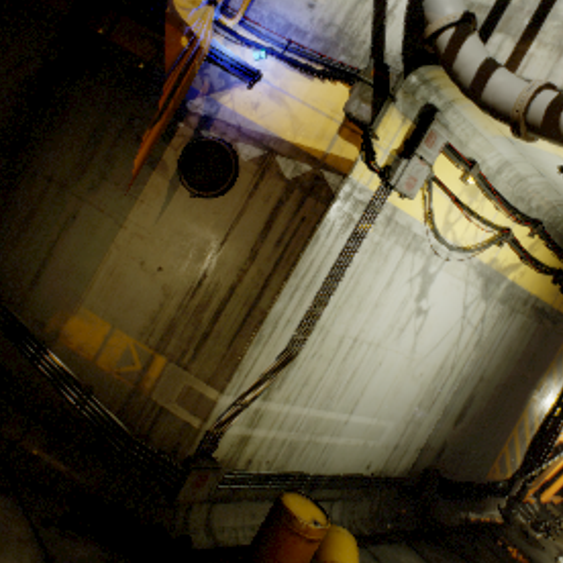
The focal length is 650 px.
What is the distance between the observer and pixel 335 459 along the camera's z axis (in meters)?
11.5

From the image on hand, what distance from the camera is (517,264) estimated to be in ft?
40.9

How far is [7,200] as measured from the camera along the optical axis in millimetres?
9304

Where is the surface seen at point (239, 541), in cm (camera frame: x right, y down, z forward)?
(-55, 369, 1014)

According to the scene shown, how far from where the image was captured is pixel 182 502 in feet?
30.0

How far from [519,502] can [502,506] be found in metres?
1.31

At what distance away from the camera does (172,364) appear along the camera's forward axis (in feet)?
29.6

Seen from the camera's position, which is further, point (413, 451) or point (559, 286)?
point (559, 286)

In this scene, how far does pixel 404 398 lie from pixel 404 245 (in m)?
3.42

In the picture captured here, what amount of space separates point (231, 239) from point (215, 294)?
760 mm

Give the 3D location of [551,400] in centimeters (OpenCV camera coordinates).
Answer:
(709, 302, 1702)

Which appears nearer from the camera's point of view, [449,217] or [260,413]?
[260,413]

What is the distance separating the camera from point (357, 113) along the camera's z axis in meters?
7.99

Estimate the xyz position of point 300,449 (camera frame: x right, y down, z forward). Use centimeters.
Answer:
(35, 256, 1068)

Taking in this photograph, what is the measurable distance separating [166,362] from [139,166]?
2.67 metres

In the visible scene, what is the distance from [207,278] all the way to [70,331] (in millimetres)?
2019

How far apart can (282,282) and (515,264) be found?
5882 mm

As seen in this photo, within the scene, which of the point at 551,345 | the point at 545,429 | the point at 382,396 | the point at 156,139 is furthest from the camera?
the point at 545,429

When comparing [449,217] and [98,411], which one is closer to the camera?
[98,411]

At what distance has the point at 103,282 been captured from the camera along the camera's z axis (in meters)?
9.13

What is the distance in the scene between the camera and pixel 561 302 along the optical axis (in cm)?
1468

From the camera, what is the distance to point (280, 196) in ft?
28.2

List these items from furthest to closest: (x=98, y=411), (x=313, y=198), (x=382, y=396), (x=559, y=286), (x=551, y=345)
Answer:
(x=551, y=345)
(x=559, y=286)
(x=382, y=396)
(x=98, y=411)
(x=313, y=198)
